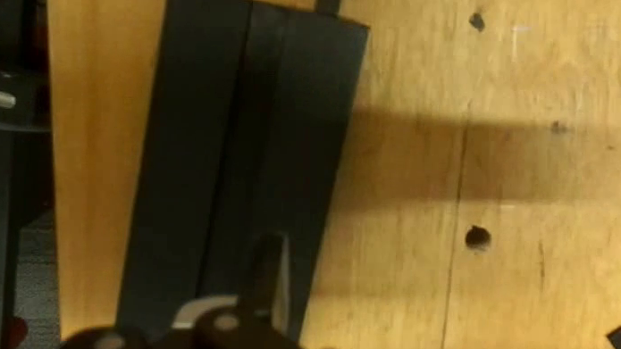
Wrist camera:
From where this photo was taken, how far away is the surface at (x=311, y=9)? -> About 21.9 cm
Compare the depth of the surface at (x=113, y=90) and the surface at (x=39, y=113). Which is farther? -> The surface at (x=39, y=113)
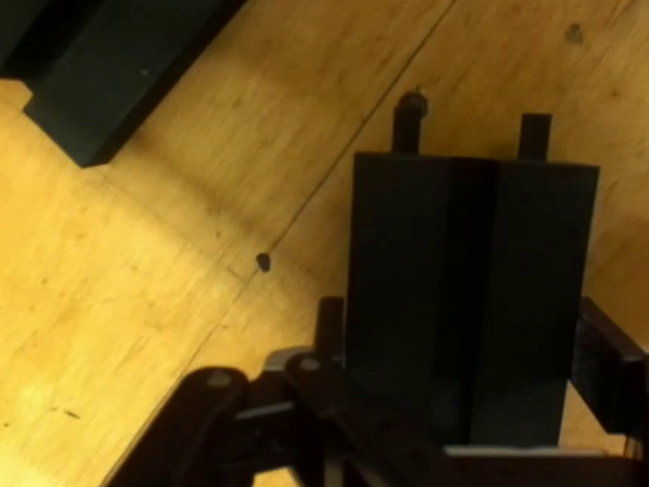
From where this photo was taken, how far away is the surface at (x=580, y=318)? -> About 14.5 cm
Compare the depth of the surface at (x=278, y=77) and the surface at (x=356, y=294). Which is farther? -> The surface at (x=278, y=77)
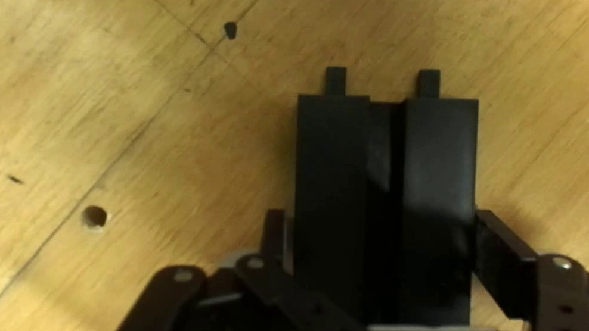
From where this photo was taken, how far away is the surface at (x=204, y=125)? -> About 17.0 cm
